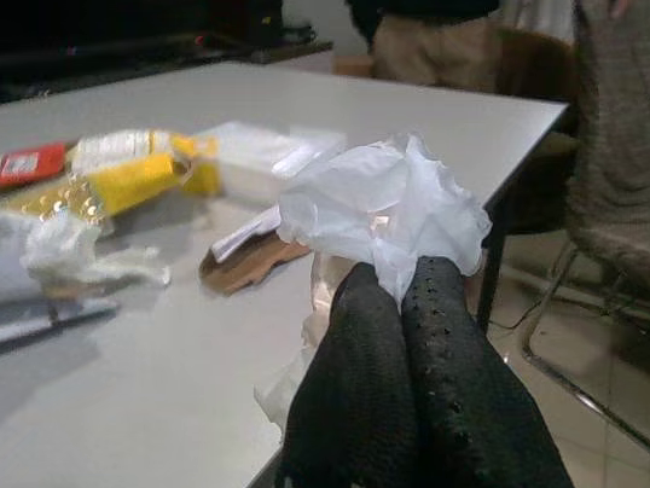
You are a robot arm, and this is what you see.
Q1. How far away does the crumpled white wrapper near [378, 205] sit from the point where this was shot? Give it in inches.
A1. The range from the camera to the crumpled white wrapper near [378, 205] is 3.9 inches.

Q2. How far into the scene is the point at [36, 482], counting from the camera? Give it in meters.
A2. From where the picture was taken, the point at [36, 482] is about 0.211 meters away.

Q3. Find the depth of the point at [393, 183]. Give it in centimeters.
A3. The distance from the camera to the point at [393, 183] is 9.9 centimeters.

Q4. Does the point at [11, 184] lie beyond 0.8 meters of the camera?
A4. Nope.

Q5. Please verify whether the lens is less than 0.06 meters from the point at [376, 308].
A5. Nope.

